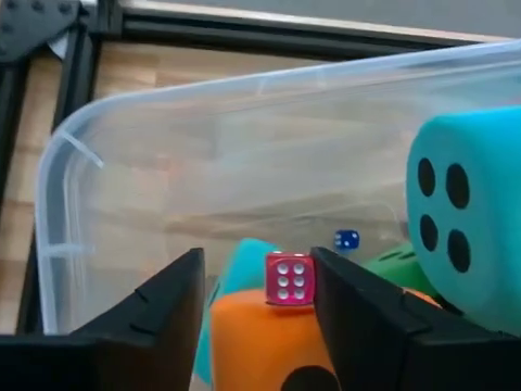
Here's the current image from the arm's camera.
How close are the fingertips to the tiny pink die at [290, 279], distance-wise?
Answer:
12 millimeters
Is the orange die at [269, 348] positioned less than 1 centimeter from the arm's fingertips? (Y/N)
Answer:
N
